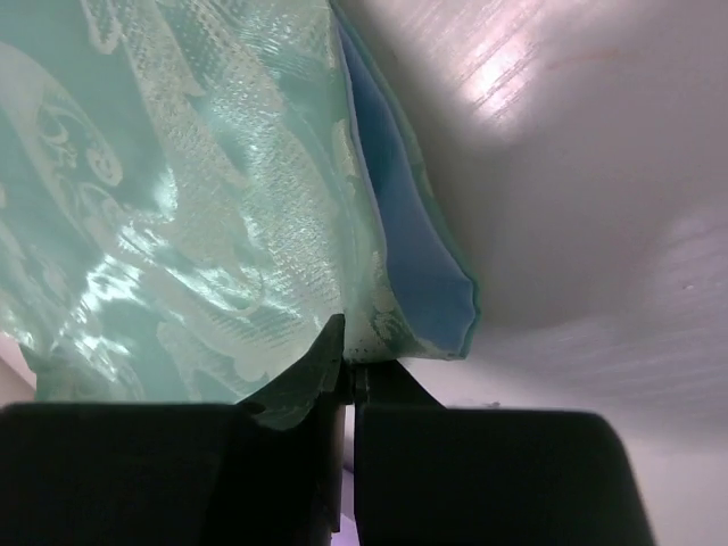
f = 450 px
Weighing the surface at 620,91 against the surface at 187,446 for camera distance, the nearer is the surface at 187,446.
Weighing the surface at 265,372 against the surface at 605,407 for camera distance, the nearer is the surface at 605,407.
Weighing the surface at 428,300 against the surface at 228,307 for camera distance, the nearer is the surface at 428,300.
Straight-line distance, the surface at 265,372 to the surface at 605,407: 13 centimetres.
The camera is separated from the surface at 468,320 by 12 centimetres.
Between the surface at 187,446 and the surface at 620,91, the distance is 9 centimetres.
